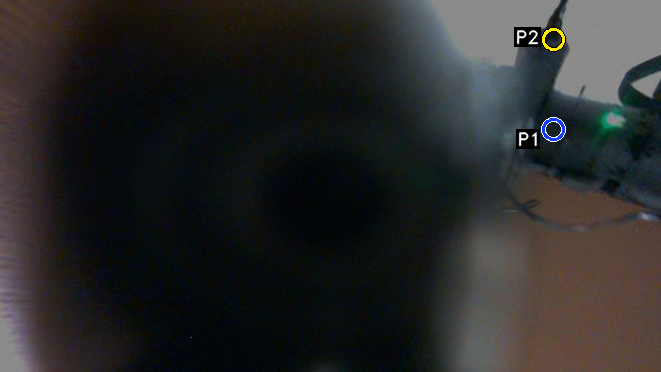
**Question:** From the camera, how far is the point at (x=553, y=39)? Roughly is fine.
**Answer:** 25 centimeters

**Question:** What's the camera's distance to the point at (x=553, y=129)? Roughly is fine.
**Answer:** 22 centimeters

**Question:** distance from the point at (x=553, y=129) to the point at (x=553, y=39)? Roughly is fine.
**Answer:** 8 centimeters

